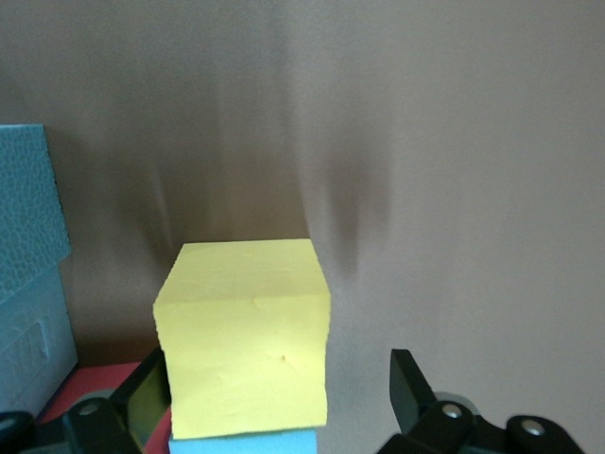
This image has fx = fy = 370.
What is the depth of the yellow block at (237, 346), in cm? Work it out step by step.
Physical size ≈ 5.7 cm
Opposite edges: (161, 346), (325, 346)
Size in pixels = 325 - 161 = 164 px
Distance from the camera = focal length · physical size / size in pixels = 370 · 5.7 / 164 = 12.9 cm
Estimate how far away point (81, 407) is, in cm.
10.5
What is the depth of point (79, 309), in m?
0.183
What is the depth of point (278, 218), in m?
0.179
